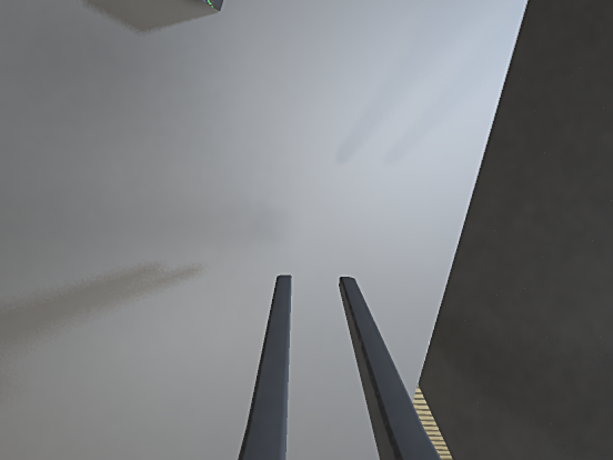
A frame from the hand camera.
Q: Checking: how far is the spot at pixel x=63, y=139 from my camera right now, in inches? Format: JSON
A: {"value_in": 5.9}
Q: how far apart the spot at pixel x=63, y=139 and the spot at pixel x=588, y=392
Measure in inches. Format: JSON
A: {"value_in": 28.2}
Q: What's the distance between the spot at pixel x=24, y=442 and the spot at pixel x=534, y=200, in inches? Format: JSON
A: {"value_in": 31.8}
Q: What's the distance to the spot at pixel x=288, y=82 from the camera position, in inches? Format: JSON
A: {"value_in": 5.8}
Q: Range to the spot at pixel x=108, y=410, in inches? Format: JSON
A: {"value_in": 9.4}
